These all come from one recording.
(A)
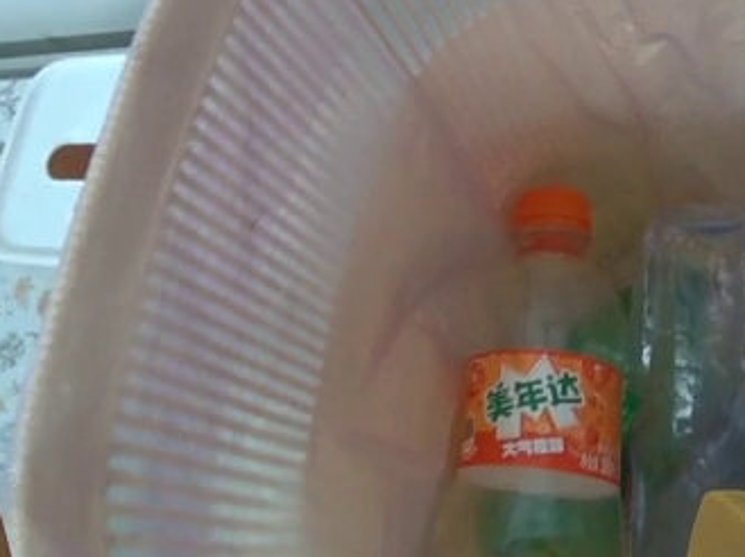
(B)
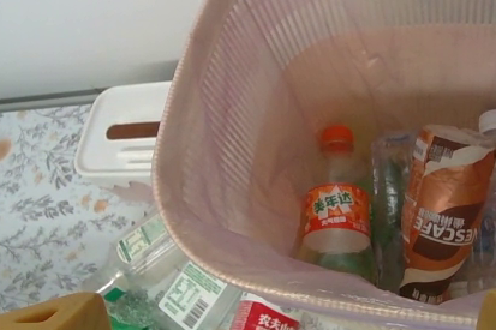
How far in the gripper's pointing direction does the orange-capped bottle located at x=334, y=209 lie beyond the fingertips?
10.2 inches.
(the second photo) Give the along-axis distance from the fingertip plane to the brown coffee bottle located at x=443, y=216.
8.1 inches.
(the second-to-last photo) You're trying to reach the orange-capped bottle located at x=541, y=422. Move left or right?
Right.
